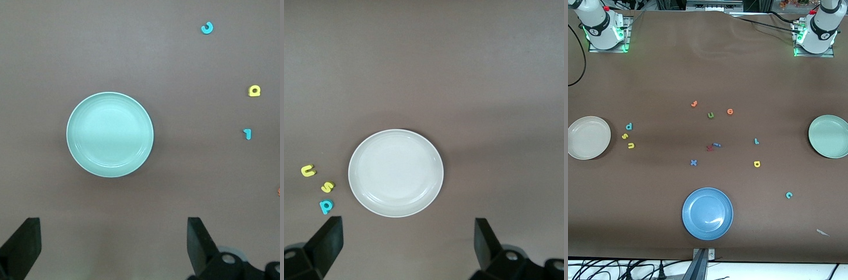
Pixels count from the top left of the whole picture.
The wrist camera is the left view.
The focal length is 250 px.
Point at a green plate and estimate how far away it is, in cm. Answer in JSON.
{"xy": [109, 134], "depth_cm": 58.4}
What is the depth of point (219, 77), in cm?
56.2
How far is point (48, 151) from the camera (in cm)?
59.7
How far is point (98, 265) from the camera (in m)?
0.65
